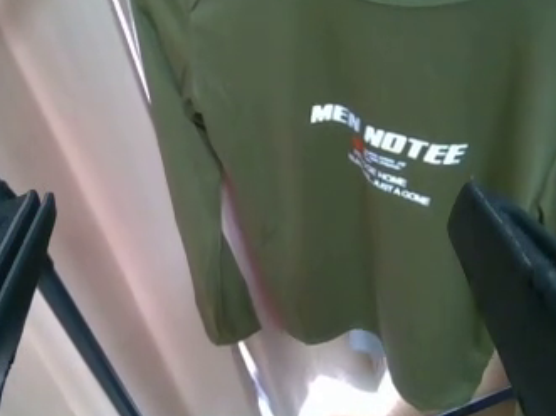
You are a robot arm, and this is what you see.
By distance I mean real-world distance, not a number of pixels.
point-to-point distance point (405, 64)–point (281, 252):
279 mm
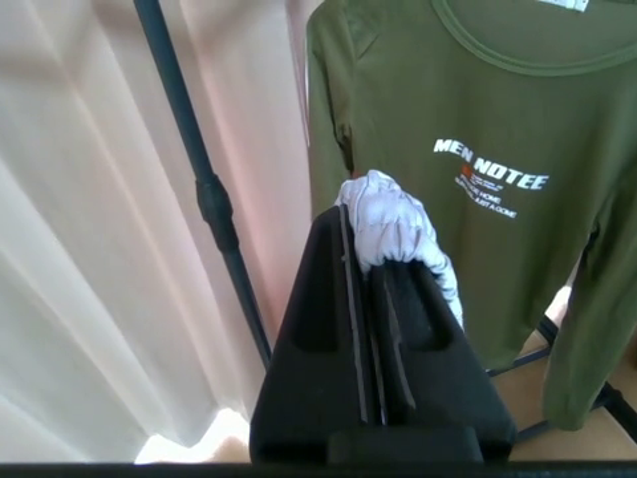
point-to-point distance point (623, 325)–point (445, 23):
434 mm
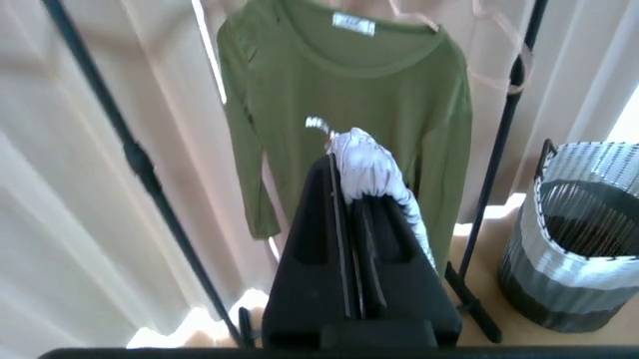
point-to-point distance point (601, 206)–point (596, 193):
46 mm
